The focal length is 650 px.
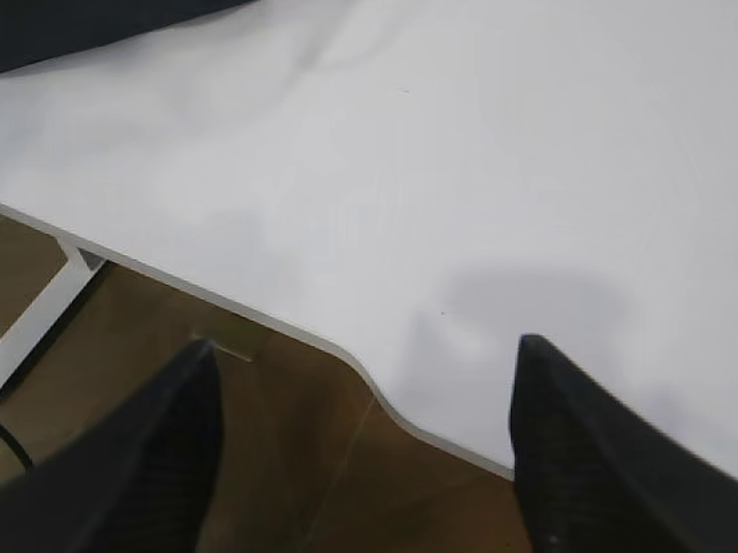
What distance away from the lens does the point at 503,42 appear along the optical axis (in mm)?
504

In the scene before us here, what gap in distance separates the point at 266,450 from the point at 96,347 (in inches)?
13.71

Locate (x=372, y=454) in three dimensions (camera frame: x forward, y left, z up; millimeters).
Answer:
(1048, -5, -280)

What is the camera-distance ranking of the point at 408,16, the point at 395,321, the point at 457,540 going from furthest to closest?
the point at 457,540 > the point at 408,16 > the point at 395,321

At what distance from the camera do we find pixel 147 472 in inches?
3.37

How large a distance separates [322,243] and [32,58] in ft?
0.879

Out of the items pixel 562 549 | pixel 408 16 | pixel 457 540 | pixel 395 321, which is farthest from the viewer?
pixel 457 540

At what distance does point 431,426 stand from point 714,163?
27.2 centimetres

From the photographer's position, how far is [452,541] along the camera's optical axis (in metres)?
0.989

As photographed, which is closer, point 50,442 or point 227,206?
point 227,206

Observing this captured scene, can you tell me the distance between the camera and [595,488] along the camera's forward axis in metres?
0.086

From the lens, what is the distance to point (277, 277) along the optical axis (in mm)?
394

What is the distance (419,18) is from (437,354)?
0.290 metres

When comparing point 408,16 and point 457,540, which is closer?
point 408,16

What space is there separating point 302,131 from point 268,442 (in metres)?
0.715

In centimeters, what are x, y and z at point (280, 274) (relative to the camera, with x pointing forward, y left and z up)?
(39.5, 5.4, 0.1)

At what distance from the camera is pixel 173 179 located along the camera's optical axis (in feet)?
1.411

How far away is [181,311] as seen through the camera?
117.0 centimetres

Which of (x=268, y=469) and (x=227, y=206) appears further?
(x=268, y=469)

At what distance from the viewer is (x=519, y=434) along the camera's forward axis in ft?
0.387

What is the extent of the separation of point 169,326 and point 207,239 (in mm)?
795

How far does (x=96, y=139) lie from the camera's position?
0.446 meters

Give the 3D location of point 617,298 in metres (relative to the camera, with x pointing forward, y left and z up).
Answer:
(0.390, -0.147, -0.013)
